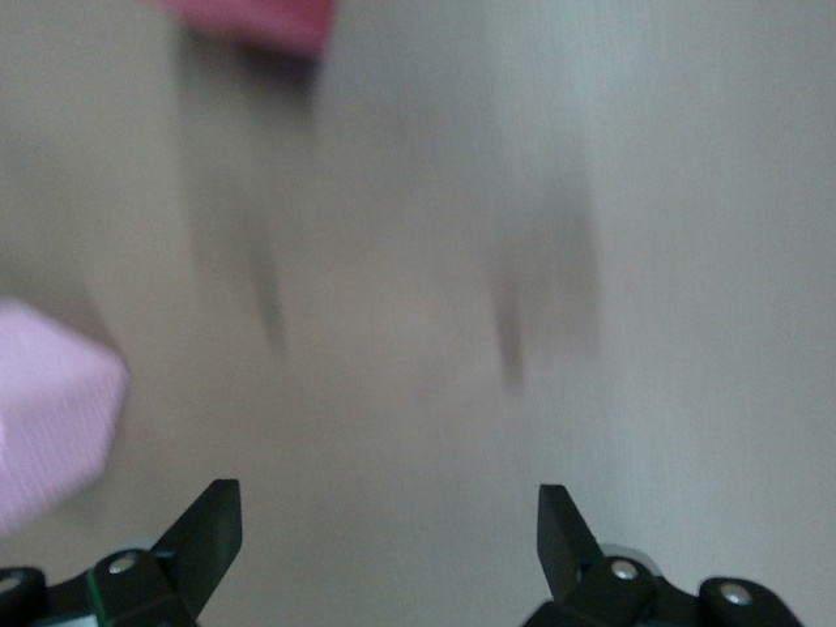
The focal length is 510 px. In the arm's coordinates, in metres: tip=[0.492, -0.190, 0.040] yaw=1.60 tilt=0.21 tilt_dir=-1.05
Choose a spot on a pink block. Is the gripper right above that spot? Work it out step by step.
Pink block: pixel (285, 25)
Spot straight below the gripper: (419, 445)
Offset right in the image ≈ -0.034 m
Offset up in the image ≈ 0.155 m
Image right, in the arm's axes = (cos(yaw), sin(yaw)) = (cos(1.60), sin(1.60)) = (-0.029, 1.000)
Image up, in the arm's axes = (-sin(yaw), cos(yaw)) = (-1.000, -0.029)
Move = offset right * image right + offset up * image up = -0.034 * (-0.029, 1.000) + 0.155 * (-1.000, -0.029) = (-0.154, -0.038) m
Target = tip + move = (0.492, -0.190) + (-0.154, -0.038) = (0.338, -0.228) m
Distance to move = sqrt((-0.154)^2 + (-0.038)^2) = 0.159 m
Lined up (within 0.02 m)? 0.159 >= 0.02, so no
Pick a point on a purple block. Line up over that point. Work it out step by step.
Purple block: pixel (62, 382)
Spot straight below the gripper: (419, 445)
Offset right in the image ≈ -0.145 m
Offset up in the image ≈ 0.030 m
Image right, in the arm's axes = (cos(yaw), sin(yaw)) = (cos(1.60), sin(1.60)) = (-0.029, 1.000)
Image up, in the arm's axes = (-sin(yaw), cos(yaw)) = (-1.000, -0.029)
Move = offset right * image right + offset up * image up = -0.145 * (-0.029, 1.000) + 0.030 * (-1.000, -0.029) = (-0.026, -0.146) m
Target = tip + move = (0.492, -0.190) + (-0.026, -0.146) = (0.466, -0.336) m
Distance to move = sqrt((-0.026)^2 + (-0.146)^2) = 0.148 m
Lined up already (within 0.02 m)? 0.148 >= 0.02, so no
